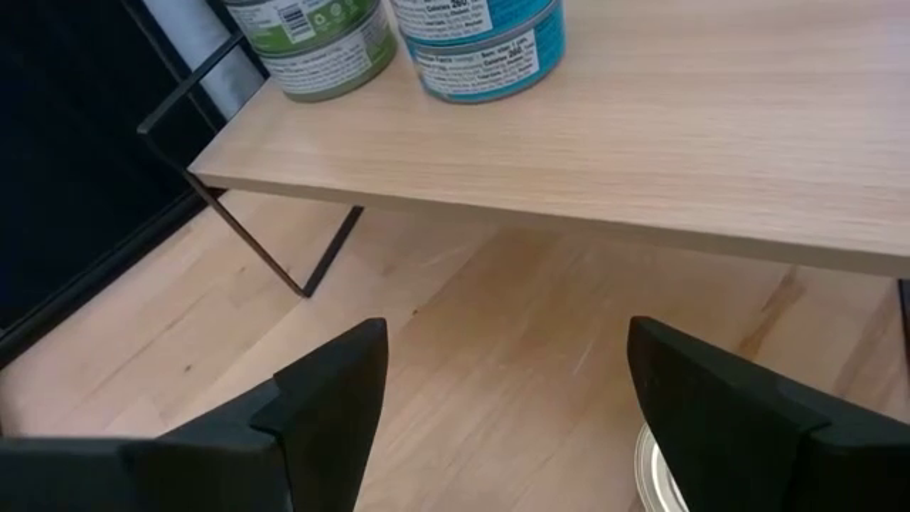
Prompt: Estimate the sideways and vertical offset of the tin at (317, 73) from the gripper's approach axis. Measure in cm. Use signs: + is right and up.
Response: [-9.3, 6.7]

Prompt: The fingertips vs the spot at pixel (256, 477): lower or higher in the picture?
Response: higher

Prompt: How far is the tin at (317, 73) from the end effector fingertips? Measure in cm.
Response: 22.4

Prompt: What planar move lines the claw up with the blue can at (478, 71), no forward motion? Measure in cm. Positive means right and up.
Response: [-0.1, 6.5]

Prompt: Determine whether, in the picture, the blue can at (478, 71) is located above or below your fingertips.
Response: above

